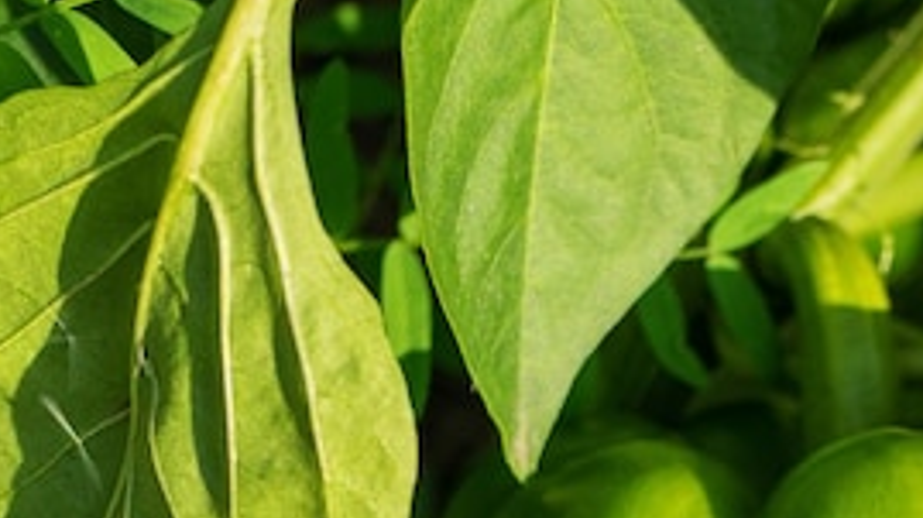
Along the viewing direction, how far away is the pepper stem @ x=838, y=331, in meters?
That's 0.411 meters.
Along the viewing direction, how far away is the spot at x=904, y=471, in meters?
That's 0.392 meters.
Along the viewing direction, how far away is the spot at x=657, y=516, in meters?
That's 0.401 meters.
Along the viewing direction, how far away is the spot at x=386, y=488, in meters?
That's 0.363 meters.
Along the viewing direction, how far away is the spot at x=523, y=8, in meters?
That's 0.351 meters.
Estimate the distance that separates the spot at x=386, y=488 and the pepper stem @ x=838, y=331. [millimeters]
Straight line: 68 millimeters.
